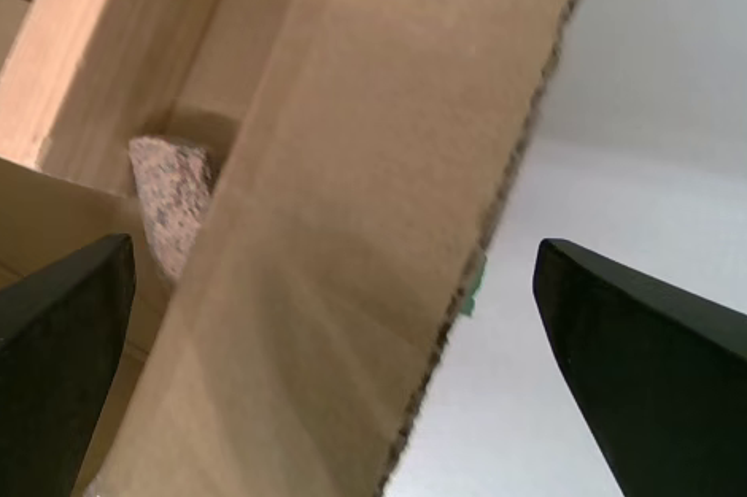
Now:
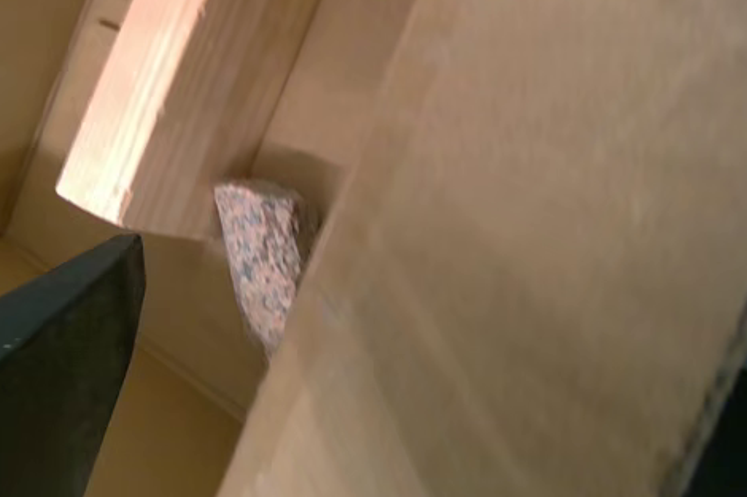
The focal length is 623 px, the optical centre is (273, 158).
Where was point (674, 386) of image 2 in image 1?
on the gripper
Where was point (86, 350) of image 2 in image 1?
on the gripper
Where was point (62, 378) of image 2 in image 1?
on the gripper
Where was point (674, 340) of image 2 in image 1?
on the gripper
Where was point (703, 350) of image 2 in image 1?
on the gripper
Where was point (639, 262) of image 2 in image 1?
moved
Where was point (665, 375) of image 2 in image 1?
on the gripper
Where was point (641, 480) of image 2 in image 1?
on the gripper
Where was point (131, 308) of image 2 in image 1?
on the gripper
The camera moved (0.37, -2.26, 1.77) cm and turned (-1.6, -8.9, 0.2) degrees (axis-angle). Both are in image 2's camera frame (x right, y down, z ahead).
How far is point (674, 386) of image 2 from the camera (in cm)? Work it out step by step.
In image 1: it moves with the camera, so can't triangulate
Depth ≈ 5.5 cm
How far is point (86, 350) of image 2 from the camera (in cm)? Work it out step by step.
In image 1: it moves with the camera, so can't triangulate
Depth ≈ 8.3 cm
